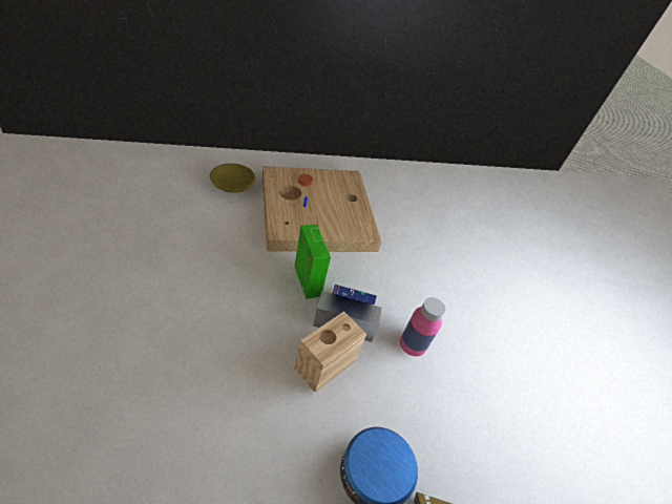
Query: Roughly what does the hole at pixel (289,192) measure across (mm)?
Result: 44
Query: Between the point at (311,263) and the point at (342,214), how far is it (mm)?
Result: 192
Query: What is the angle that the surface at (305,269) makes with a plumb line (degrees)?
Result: 0
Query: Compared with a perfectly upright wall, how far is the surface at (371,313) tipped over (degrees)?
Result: 90
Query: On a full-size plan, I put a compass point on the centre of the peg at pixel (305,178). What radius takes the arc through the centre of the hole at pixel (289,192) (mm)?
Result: 47
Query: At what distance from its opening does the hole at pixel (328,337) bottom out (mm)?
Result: 12
